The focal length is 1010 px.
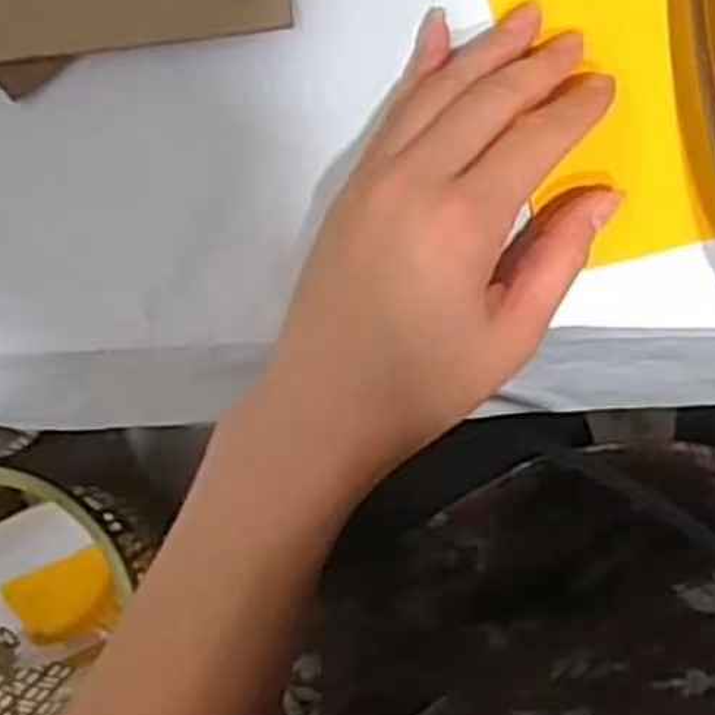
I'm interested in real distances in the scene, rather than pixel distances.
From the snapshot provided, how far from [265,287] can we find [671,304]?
0.143m

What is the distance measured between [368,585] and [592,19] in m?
0.260

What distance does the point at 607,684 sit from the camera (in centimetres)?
32.9

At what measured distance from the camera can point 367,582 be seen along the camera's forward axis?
461mm

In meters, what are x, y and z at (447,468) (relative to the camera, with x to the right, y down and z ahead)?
(0.041, 0.048, 0.457)

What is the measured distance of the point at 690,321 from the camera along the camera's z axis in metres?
0.349

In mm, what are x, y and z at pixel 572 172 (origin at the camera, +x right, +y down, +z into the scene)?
(76, -66, 346)

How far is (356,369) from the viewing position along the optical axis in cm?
30.1

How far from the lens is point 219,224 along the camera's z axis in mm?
360

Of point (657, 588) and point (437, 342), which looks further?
point (657, 588)

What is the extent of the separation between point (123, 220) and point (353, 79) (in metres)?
0.096

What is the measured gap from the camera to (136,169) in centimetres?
36.4

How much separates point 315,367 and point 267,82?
4.34 inches

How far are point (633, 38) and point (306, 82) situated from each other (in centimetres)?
11.7

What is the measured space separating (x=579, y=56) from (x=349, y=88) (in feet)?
0.268

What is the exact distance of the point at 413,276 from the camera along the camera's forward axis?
0.290 m

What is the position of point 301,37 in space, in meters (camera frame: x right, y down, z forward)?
(-0.020, -0.114, 0.352)

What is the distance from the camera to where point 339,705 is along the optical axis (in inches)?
17.87

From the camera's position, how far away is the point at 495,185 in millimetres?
293
